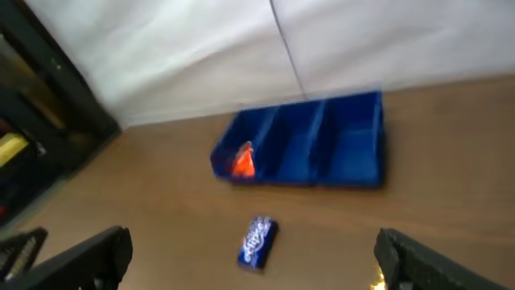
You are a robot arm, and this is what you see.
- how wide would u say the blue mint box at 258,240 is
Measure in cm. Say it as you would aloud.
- Four centimetres
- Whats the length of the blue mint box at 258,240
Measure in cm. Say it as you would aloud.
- Eight centimetres
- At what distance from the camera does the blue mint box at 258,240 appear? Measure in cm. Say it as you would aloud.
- Thirty-eight centimetres
